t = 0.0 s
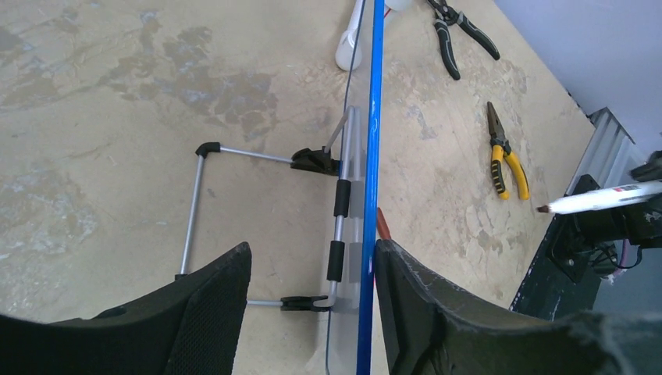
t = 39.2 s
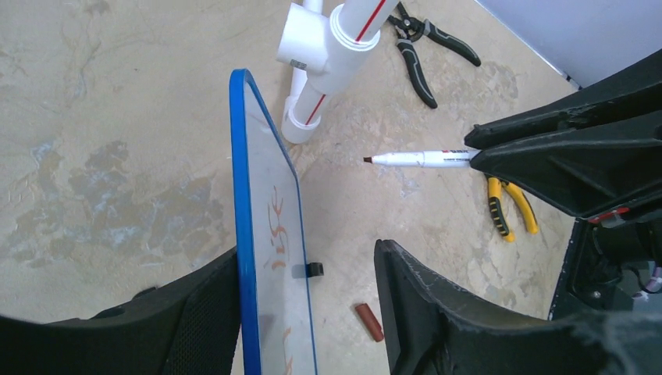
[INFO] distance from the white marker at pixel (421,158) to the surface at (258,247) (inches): 4.1
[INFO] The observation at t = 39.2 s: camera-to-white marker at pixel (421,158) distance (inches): 7.3
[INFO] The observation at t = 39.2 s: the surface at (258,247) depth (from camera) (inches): 5.0
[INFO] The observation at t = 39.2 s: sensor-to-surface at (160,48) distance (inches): 13.9
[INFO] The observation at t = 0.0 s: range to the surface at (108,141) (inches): 12.3
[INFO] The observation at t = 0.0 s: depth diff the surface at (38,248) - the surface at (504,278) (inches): -7.5
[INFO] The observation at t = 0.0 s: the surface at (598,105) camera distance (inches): 26.9
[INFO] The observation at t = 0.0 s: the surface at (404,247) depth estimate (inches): 16.2
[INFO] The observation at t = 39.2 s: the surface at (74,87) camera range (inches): 12.5
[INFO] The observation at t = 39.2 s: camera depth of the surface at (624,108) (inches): 6.8
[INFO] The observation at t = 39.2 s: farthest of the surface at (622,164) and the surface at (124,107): surface at (124,107)
